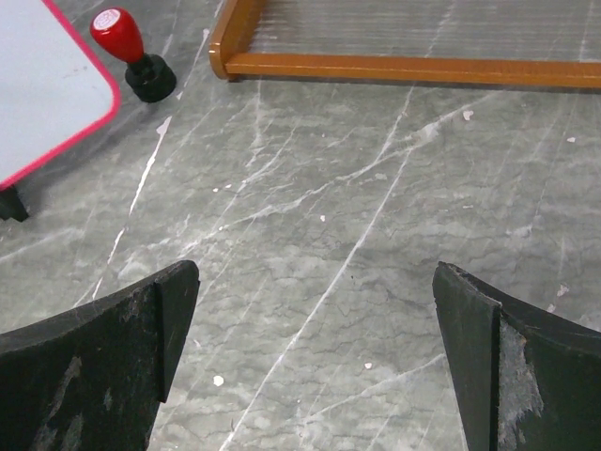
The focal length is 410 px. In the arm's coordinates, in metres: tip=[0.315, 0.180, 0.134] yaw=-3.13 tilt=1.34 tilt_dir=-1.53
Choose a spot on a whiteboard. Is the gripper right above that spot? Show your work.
Whiteboard: at (23, 89)
Spot straight below the gripper: (353, 341)
Error right in the image ≈ -0.229 m
Error up in the image ≈ 0.172 m
Image right, in the arm's axes = (cos(yaw), sin(yaw)) = (cos(-3.13), sin(-3.13)) = (-1.000, -0.012)
Image up, in the arm's axes = (-sin(yaw), cos(yaw)) = (0.012, -1.000)
Move = error right * image right + error up * image up = -0.229 * (-1.000, -0.012) + 0.172 * (0.012, -1.000) = (0.231, -0.169) m
New position = tip + move = (0.315, 0.180) + (0.231, -0.169) = (0.546, 0.011) m
Distance to move = sqrt(0.231^2 + (-0.169)^2) = 0.286 m
Lined up (within 0.02 m)? 0.286 >= 0.02, so no
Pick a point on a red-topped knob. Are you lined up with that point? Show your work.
Red-topped knob: at (114, 28)
Spot straight below the gripper: (353, 341)
Error right in the image ≈ -0.175 m
Error up in the image ≈ 0.233 m
Image right, in the arm's axes = (cos(yaw), sin(yaw)) = (cos(-3.13), sin(-3.13)) = (-1.000, -0.012)
Image up, in the arm's axes = (-sin(yaw), cos(yaw)) = (0.012, -1.000)
Move = error right * image right + error up * image up = -0.175 * (-1.000, -0.012) + 0.233 * (0.012, -1.000) = (0.178, -0.231) m
New position = tip + move = (0.315, 0.180) + (0.178, -0.231) = (0.493, -0.051) m
Distance to move = sqrt(0.178^2 + (-0.231)^2) = 0.292 m
Lined up (within 0.02 m)? 0.292 >= 0.02, so no
